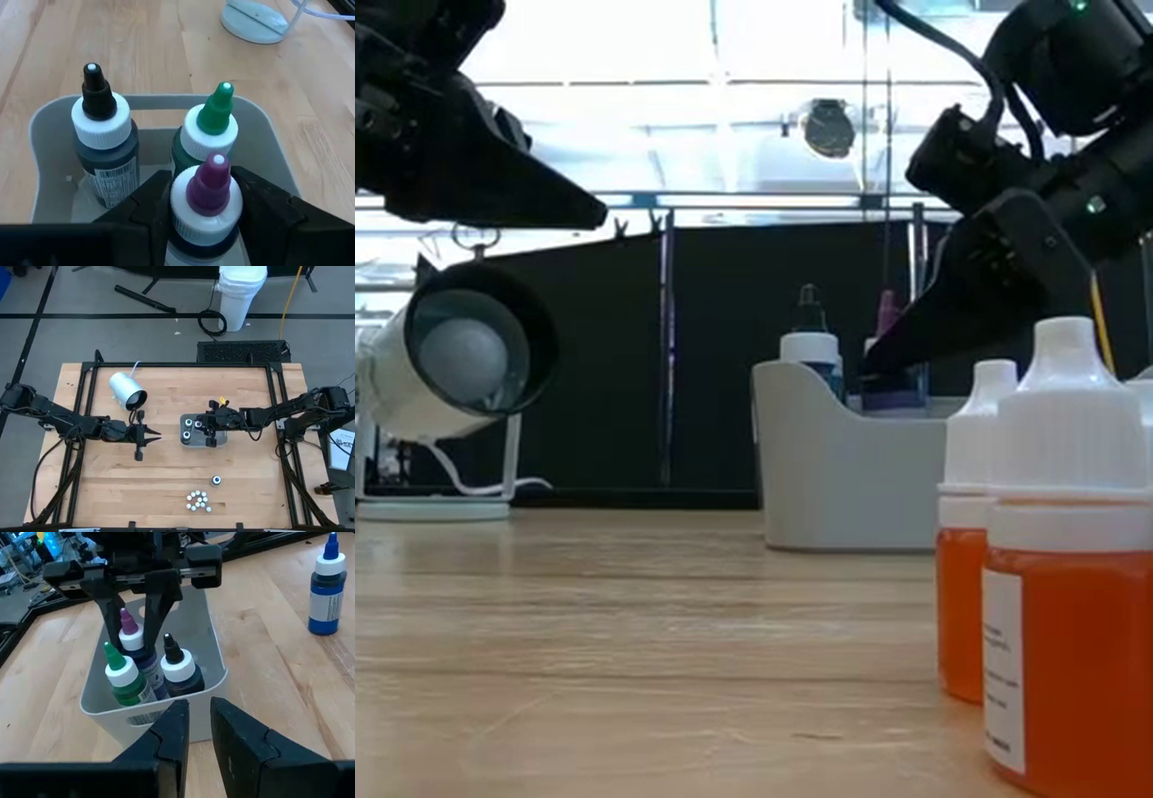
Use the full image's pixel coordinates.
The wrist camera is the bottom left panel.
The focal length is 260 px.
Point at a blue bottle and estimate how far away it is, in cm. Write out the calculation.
Position in the image: (325, 586)
Opposite edges: (319, 634), (335, 533)
Apparent span = sqrt((335 - 319)**2 + (634 - 533)**2) = 102 px
True span ~ 11.6 cm
Depth = focal length * true span / apparent span = 260 * 11.6 / 102 = 29.6 cm
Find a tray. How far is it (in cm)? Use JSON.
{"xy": [95, 703], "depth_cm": 25.4}
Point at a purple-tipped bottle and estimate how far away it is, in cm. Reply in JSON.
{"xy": [128, 639], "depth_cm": 24.6}
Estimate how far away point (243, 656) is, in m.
0.336
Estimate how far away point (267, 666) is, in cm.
31.2
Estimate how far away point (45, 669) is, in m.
0.448
